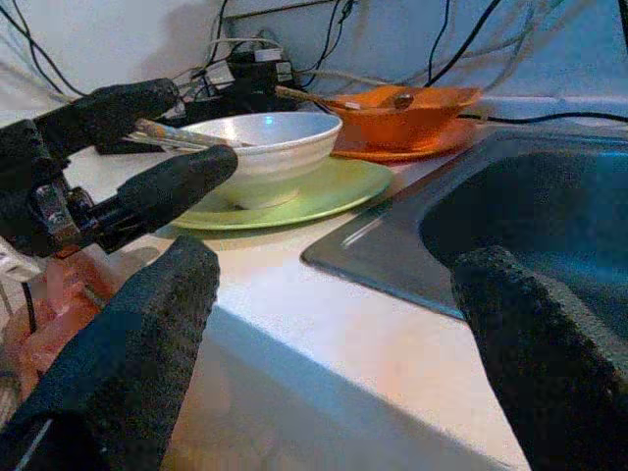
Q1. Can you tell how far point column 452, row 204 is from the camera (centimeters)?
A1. Roughly 37 centimeters.

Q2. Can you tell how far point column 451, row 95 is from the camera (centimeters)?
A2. Roughly 52 centimeters.

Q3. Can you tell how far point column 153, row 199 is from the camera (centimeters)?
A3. Roughly 18 centimeters.

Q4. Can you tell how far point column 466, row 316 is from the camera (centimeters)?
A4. Roughly 10 centimeters.

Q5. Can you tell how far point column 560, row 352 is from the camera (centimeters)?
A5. Roughly 6 centimeters.

